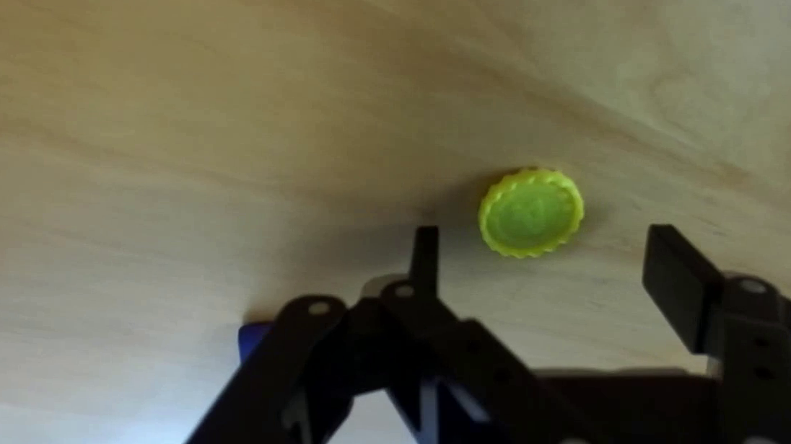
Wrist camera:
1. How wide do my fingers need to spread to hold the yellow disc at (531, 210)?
About 31mm
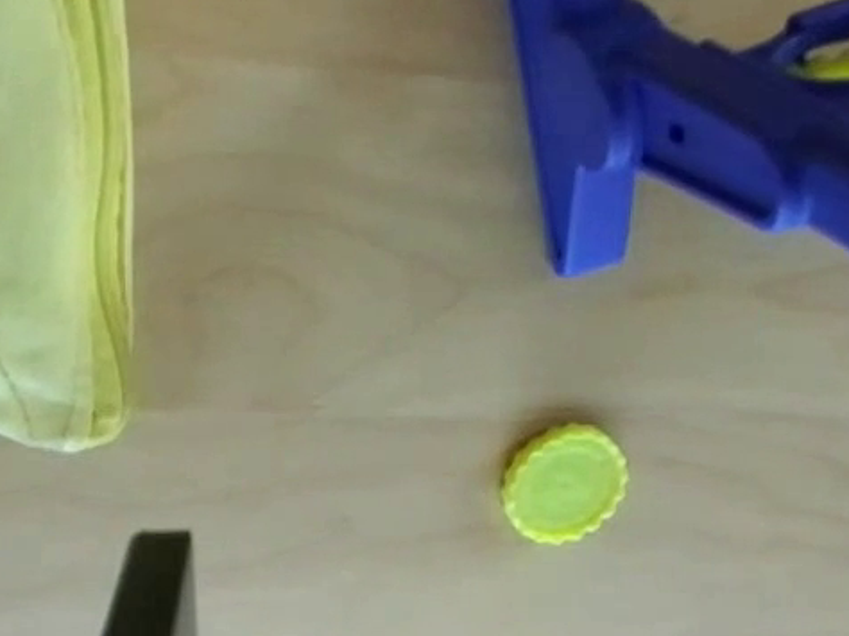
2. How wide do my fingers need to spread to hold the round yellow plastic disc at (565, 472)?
About 32mm
